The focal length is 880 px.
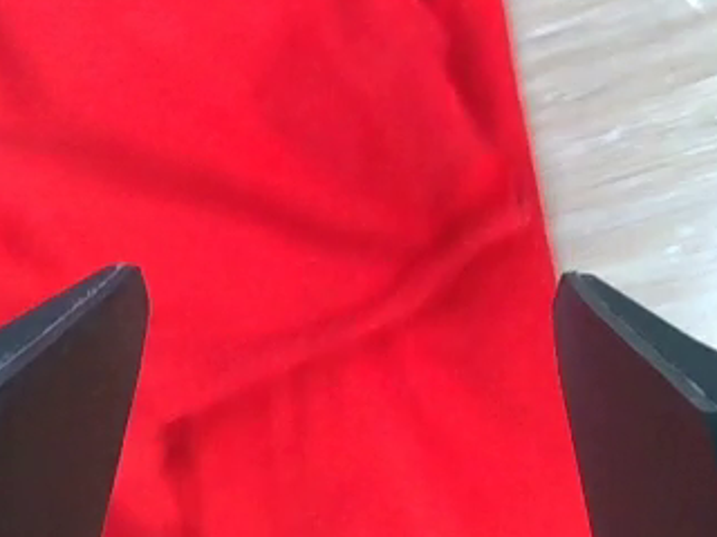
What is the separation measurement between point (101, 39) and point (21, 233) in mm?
76

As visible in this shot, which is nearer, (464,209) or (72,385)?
(72,385)

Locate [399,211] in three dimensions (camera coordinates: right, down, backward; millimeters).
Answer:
(14, -19, -286)

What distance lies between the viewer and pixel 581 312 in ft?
0.448

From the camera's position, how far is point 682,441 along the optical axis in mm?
95

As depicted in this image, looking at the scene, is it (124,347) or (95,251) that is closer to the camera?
(124,347)

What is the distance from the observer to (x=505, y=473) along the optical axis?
0.280m

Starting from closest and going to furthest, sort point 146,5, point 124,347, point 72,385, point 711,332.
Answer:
1. point 72,385
2. point 124,347
3. point 711,332
4. point 146,5

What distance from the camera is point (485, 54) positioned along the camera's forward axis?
0.922ft

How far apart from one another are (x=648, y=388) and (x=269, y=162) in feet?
0.678

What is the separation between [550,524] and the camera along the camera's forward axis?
277 millimetres

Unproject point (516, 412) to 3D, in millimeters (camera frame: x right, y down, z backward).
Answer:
(49, 44, -278)

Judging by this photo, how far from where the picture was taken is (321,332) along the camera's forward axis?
0.956 feet

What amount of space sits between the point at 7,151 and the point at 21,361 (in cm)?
23.8

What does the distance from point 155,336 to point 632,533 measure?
0.704ft

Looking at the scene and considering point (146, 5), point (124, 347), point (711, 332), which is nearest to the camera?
point (124, 347)

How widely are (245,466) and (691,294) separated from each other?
154 mm

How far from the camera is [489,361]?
0.280 m

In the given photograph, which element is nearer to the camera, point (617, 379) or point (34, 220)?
point (617, 379)

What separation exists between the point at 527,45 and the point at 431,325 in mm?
96

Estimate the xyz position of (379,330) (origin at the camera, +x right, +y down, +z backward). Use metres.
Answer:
(0.007, 0.019, -0.288)

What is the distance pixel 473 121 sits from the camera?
0.281 metres

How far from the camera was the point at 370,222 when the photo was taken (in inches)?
11.35
